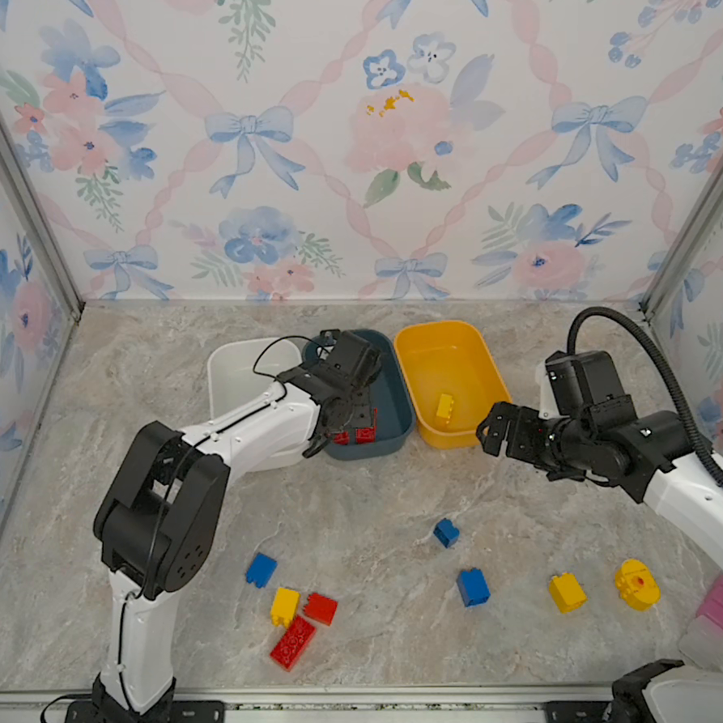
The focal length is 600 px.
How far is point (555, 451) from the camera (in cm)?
68.5
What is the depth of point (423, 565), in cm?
89.6
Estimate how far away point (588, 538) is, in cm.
92.1
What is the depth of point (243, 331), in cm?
119.2
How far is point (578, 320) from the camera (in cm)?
68.7
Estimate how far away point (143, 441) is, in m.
0.539
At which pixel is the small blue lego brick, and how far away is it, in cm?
(444, 529), 89.8 cm
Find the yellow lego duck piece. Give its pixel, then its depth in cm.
(631, 576), 85.3 cm
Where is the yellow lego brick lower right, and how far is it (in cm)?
(567, 589), 84.6 cm
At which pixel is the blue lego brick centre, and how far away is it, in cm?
(472, 587), 85.3 cm
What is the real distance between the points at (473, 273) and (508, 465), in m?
0.410
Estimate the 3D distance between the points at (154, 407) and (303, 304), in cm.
36.5
